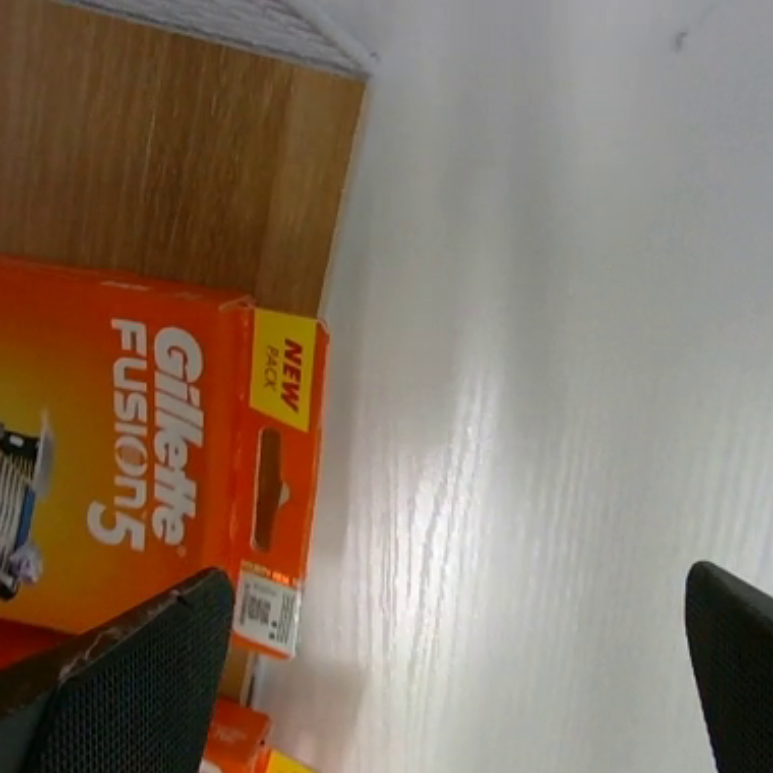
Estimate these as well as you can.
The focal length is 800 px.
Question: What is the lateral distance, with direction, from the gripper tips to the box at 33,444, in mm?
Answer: left 113

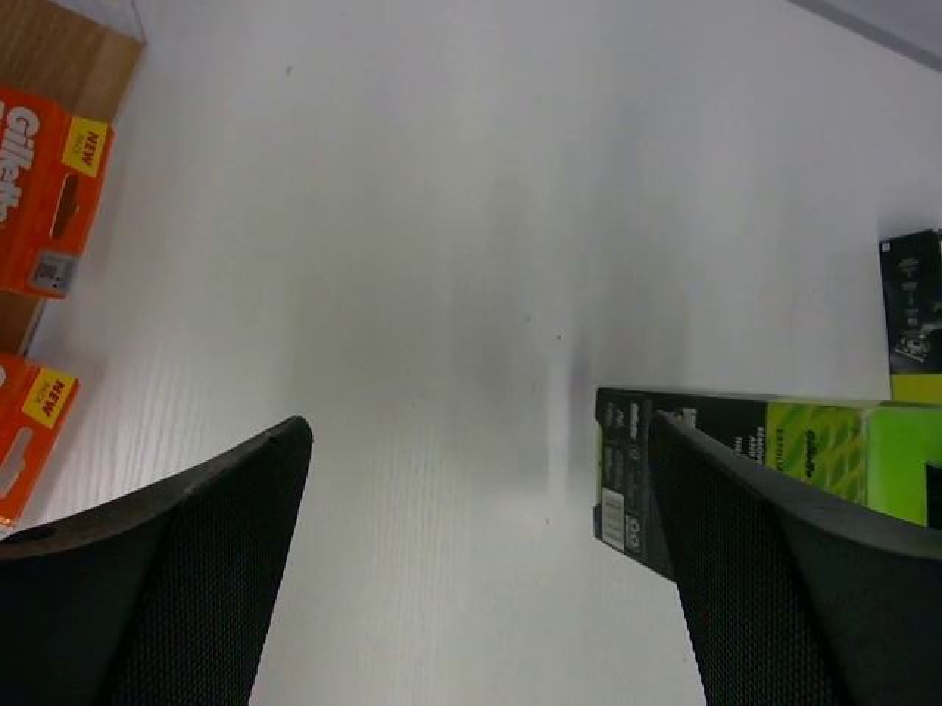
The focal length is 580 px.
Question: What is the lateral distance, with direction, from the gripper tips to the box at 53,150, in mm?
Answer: left 217

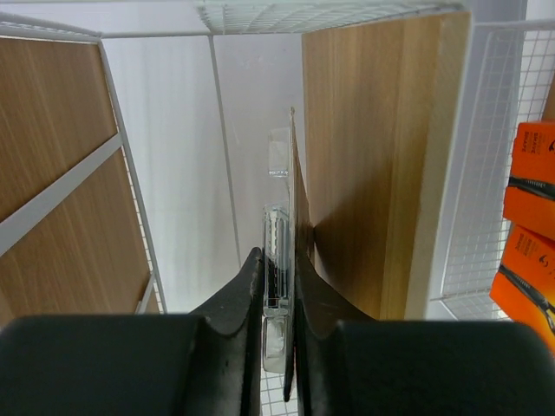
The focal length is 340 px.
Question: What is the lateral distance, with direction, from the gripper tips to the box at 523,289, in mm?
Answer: right 246

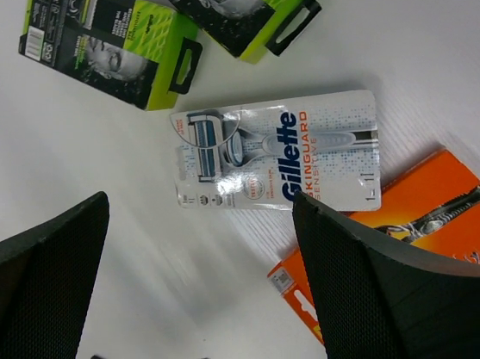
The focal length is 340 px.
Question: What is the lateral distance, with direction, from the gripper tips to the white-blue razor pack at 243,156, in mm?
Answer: right 42

